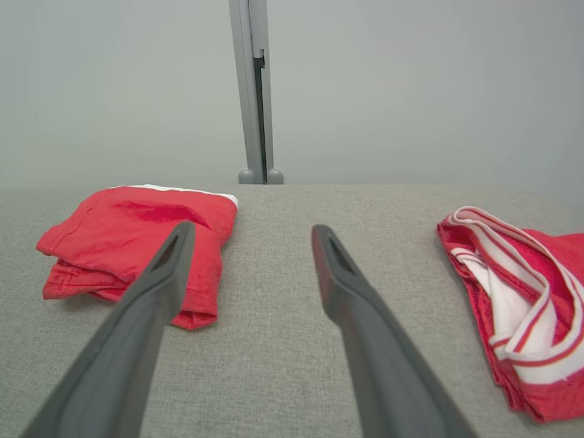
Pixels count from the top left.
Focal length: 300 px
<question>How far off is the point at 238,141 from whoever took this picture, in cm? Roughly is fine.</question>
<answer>68 centimeters</answer>
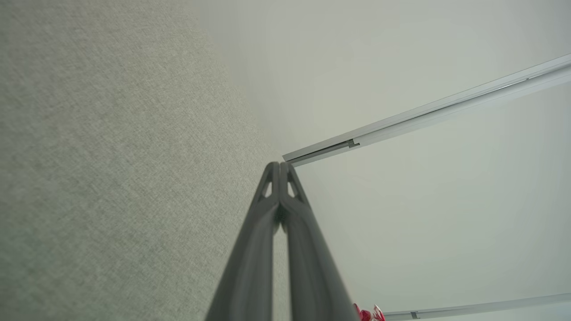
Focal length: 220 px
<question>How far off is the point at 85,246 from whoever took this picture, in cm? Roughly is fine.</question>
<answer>12 centimeters</answer>
